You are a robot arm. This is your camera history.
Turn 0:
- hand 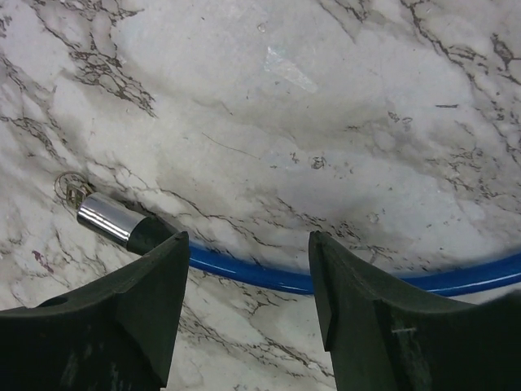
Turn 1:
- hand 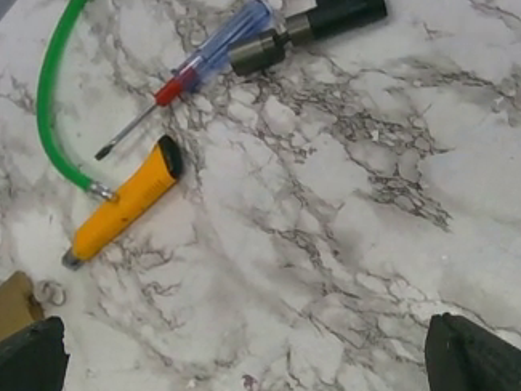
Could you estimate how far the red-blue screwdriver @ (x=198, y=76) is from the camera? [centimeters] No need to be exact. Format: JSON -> {"estimate_cm": 54}
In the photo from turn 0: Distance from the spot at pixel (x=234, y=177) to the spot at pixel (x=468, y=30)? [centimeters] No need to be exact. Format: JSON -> {"estimate_cm": 13}
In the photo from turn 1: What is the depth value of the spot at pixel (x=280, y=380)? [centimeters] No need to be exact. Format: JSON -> {"estimate_cm": 42}
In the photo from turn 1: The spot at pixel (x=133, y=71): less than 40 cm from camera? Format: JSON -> {"estimate": false}
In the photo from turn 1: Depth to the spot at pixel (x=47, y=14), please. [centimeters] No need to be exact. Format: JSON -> {"estimate_cm": 69}
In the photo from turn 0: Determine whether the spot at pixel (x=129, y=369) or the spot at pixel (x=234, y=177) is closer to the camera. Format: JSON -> {"estimate": "spot at pixel (x=129, y=369)"}
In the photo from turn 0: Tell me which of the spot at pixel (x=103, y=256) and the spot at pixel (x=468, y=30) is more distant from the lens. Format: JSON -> {"estimate": "spot at pixel (x=103, y=256)"}
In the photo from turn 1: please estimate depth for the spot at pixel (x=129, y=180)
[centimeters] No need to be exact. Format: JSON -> {"estimate_cm": 52}
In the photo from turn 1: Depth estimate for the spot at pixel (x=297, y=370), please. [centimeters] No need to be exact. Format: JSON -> {"estimate_cm": 42}
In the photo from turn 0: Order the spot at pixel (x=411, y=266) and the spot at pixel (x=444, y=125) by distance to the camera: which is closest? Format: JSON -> {"estimate": "spot at pixel (x=444, y=125)"}
